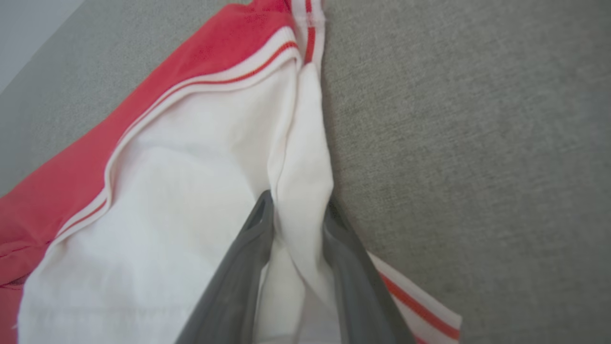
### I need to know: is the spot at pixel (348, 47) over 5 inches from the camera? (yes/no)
no

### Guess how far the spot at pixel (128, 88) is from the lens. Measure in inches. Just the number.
6.3

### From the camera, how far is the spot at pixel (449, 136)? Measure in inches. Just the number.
3.3

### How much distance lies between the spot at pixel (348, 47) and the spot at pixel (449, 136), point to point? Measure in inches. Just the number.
2.3

